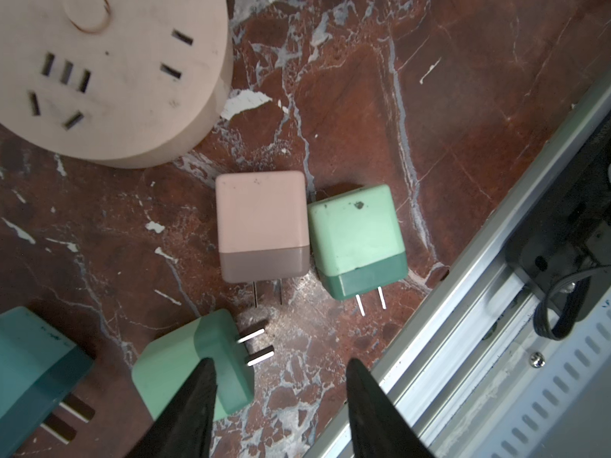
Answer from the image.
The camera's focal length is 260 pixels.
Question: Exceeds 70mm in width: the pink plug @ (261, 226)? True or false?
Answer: false

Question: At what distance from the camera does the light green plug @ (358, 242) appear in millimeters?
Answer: 121mm

